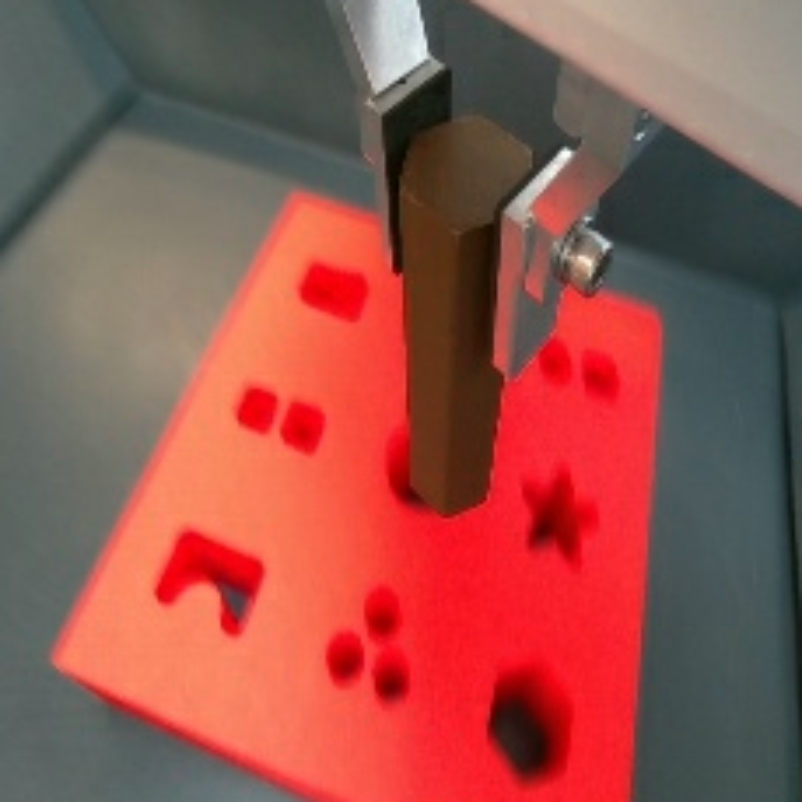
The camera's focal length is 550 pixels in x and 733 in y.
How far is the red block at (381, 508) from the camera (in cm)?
24.8
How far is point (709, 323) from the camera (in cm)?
38.4
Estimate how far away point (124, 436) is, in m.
0.319
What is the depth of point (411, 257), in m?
0.131
